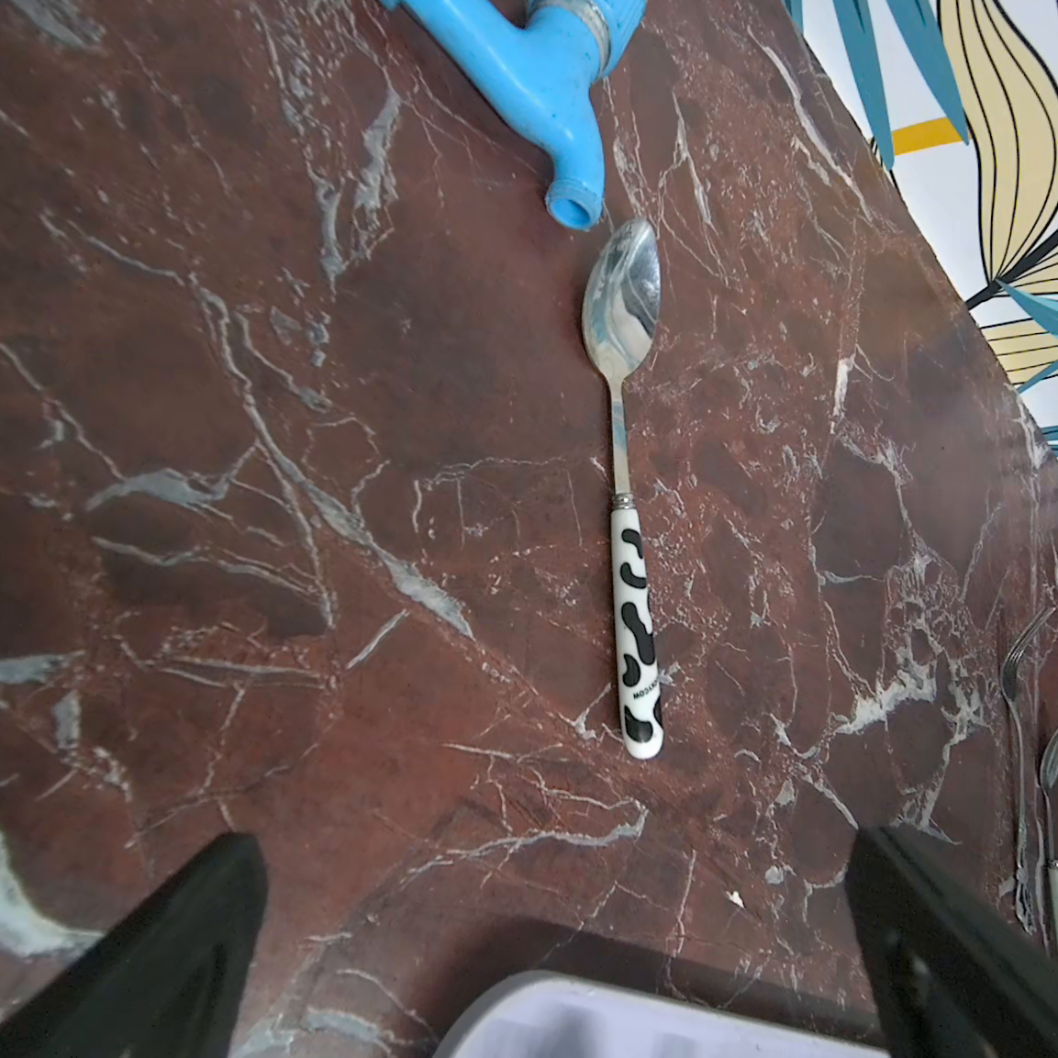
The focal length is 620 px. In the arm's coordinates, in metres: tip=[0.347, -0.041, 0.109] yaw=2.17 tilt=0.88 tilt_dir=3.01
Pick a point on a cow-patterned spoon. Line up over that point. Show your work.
Cow-patterned spoon: at (636, 622)
Where the gripper would land: (340, 747)
Gap right in the image ≈ 0.097 m
Gap up in the image ≈ 0.029 m
Image right, in the arm's axes = (cos(yaw), sin(yaw)) = (cos(2.17), sin(2.17)) = (-0.564, 0.826)
Image up, in the arm's axes = (-sin(yaw), cos(yaw)) = (-0.826, -0.564)
Move = gap right * image right + gap up * image up = 0.097 * (-0.564, 0.826) + 0.029 * (-0.826, -0.564) = (-0.079, 0.064) m
Target = tip + move = (0.347, -0.041) + (-0.079, 0.064) = (0.268, 0.023) m
Distance to move = sqrt((-0.079)^2 + 0.064^2) = 0.102 m
Lined up already (within 0.02 m)? 0.102 >= 0.02, so no
